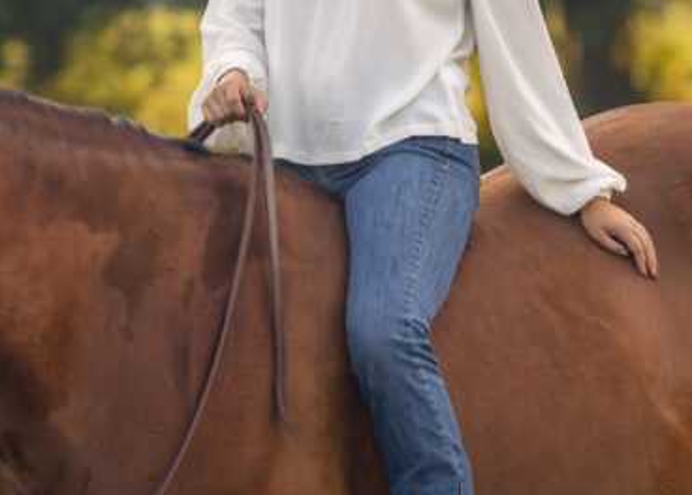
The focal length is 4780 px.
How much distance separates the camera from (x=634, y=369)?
10.1m

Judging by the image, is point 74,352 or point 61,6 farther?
point 61,6

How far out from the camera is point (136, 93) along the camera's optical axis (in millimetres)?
44300

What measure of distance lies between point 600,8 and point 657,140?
26.9 meters

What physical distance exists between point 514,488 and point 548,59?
36.6 inches

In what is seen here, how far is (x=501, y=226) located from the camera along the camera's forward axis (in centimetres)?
1003

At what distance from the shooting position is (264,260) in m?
9.21

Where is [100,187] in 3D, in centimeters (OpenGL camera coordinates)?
(-46, 11, -905)

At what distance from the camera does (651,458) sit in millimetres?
10055

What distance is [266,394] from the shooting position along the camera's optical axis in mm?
9023

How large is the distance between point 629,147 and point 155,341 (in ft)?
6.70

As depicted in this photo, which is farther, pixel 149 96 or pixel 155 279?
pixel 149 96

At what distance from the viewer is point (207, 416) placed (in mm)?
8954

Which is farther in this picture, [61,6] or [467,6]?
[61,6]

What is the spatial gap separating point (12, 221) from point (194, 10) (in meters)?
35.1

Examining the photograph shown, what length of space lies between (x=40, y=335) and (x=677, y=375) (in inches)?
74.9

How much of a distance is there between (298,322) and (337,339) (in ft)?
0.31

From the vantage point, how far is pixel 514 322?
32.2ft

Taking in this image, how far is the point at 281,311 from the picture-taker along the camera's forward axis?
29.9 ft

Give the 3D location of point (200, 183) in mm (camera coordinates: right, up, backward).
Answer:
(-284, 125, -9336)

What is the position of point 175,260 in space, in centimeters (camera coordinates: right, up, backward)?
(-32, -3, -912)
